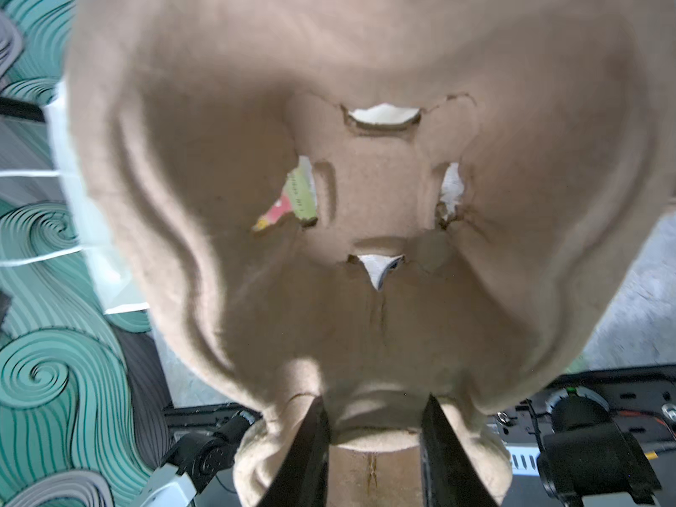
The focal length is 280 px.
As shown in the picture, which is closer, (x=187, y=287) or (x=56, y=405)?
(x=187, y=287)

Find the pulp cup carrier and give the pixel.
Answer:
(396, 307)

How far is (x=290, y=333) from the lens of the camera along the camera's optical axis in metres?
0.093

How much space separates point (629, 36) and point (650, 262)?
15.20 inches

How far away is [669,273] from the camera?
0.269 m

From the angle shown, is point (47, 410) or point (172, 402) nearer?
point (47, 410)

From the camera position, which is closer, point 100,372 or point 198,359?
point 198,359

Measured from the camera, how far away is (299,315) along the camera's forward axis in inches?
3.76

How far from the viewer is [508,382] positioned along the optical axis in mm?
77

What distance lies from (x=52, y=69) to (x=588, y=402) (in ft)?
3.635

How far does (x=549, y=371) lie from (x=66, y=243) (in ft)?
3.209

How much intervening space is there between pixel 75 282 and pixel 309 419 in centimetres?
90.7

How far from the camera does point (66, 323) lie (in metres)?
0.730

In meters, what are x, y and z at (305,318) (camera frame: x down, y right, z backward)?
(0.020, -0.010, -0.096)

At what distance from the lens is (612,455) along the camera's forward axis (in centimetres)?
22.3

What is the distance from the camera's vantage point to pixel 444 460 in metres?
0.071

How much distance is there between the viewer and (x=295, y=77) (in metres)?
0.062

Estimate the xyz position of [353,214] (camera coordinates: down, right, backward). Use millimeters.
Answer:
(-13, 6, -99)
